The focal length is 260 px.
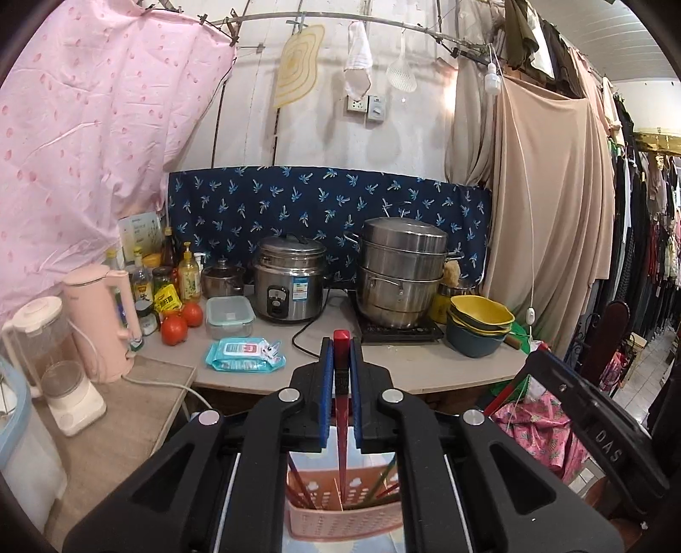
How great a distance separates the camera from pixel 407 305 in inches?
29.92

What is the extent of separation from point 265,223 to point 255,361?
23.65 inches

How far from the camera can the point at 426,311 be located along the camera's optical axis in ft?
2.65

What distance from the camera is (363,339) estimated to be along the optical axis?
792mm

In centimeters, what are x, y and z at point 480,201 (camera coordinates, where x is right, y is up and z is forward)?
(63.2, 33.6, 103.6)

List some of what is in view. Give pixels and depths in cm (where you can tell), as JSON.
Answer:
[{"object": "red chopstick", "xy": [341, 426]}, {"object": "counter", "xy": [426, 362], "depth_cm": 71.1}]

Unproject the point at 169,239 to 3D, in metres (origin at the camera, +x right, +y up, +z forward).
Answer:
(-0.647, 0.136, 0.825)

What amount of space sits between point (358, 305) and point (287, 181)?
543mm

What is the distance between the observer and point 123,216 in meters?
0.69

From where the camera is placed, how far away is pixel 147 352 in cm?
55.6

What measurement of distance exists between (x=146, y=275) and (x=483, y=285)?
1.33 m

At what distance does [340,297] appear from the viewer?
111.3 centimetres

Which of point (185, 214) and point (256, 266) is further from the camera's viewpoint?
point (185, 214)

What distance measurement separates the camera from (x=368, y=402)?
8.3 cm

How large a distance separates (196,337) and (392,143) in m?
1.10

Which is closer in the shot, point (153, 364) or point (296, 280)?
point (153, 364)

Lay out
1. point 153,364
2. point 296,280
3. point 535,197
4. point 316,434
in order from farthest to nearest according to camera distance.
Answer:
1. point 535,197
2. point 296,280
3. point 153,364
4. point 316,434

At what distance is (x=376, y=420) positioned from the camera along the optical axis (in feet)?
0.24
